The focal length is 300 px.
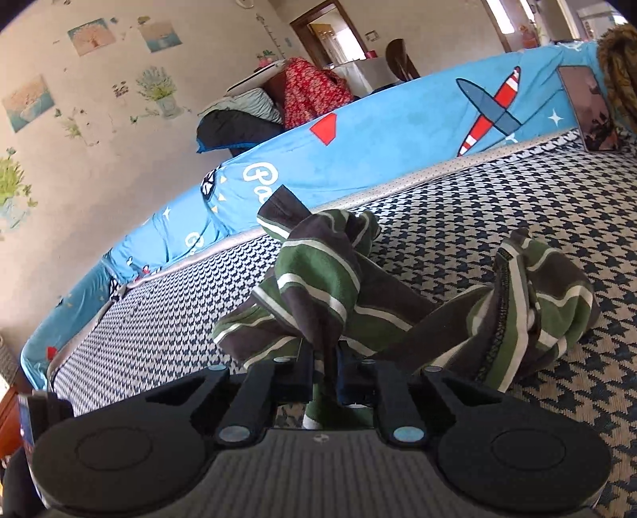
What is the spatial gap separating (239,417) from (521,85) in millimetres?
556

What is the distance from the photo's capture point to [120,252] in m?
0.944

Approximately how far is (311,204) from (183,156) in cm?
151.3

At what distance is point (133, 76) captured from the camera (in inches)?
51.93

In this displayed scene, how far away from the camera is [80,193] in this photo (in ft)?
3.843

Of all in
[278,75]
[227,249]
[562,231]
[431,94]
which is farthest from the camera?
[278,75]

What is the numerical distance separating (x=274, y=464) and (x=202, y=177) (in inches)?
77.82

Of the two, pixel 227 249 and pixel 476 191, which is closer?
pixel 476 191

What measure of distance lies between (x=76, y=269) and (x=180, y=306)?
116.2 cm

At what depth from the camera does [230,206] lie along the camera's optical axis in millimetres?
652

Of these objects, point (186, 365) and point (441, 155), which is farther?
point (441, 155)

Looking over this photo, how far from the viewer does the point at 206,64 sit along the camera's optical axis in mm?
1741

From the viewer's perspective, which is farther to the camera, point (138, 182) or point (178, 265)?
point (138, 182)

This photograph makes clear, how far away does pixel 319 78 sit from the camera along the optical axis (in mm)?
1212

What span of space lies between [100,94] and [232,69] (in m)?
1.139

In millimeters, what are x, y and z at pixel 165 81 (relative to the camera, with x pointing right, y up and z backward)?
(-1070, 1349, -1509)

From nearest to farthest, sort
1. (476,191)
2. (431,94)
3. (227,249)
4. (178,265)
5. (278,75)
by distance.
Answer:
(476,191), (431,94), (227,249), (178,265), (278,75)

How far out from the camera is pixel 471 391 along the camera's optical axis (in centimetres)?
7.1

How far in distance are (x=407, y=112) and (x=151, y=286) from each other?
2.696 ft

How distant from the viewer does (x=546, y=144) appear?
33.2 centimetres

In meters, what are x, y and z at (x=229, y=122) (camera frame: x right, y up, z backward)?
(-0.519, 0.873, -1.469)

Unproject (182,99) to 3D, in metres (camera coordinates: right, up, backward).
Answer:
(-0.952, 1.224, -1.627)

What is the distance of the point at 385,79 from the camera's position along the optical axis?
67.60 inches
